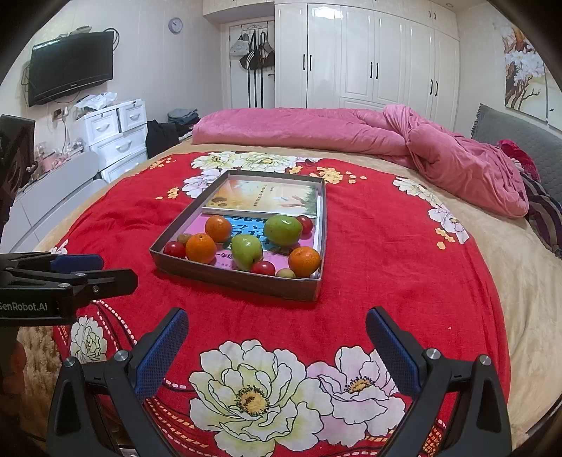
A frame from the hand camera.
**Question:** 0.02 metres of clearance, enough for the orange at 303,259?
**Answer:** No.

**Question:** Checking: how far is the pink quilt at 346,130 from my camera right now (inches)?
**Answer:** 28.3

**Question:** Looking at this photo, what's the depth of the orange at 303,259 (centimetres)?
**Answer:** 24.8

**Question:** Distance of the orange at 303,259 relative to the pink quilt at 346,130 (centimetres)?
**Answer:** 69.9

